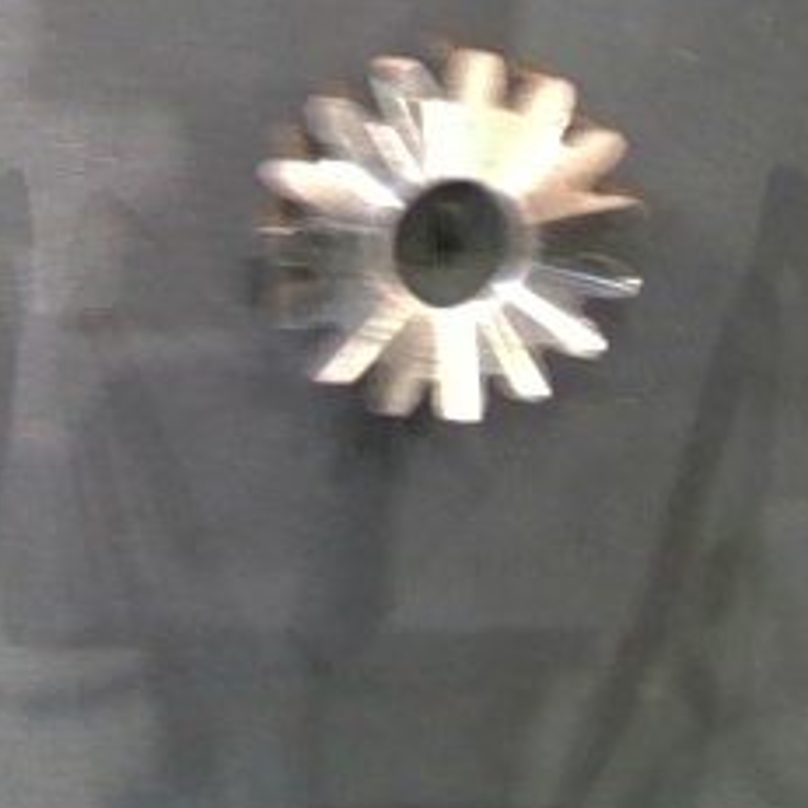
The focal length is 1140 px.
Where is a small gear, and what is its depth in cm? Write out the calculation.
Location: (428, 183)
Edges: (429, 72), (477, 418)
Apparent size = sqrt((477 - 429)^2 + (418 - 72)^2) = 349 px
True size: about 4.2 cm
Depth = focal length * true size / apparent size = 1140 * 4.2 / 349 = 13.7 cm
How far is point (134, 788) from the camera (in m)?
0.171
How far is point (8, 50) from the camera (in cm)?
14.0
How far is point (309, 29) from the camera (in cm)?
14.1
